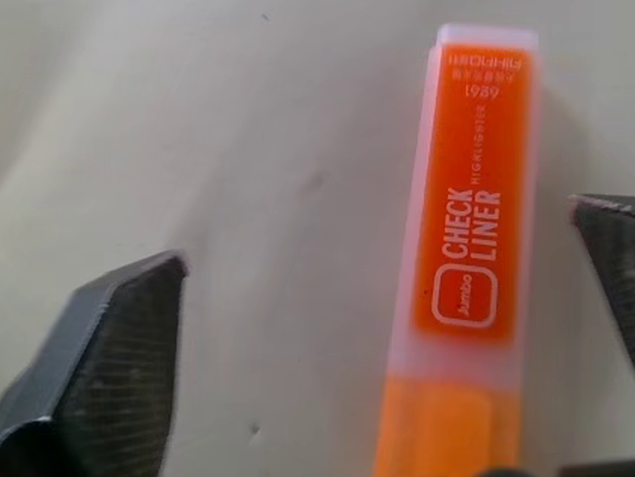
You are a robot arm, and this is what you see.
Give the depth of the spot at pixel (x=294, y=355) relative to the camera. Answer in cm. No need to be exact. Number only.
12
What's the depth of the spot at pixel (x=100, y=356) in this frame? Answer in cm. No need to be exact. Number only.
7
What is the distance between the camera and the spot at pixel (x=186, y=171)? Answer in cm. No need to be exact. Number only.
13
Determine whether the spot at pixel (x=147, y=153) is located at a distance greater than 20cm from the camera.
no
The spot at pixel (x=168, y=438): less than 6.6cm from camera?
no
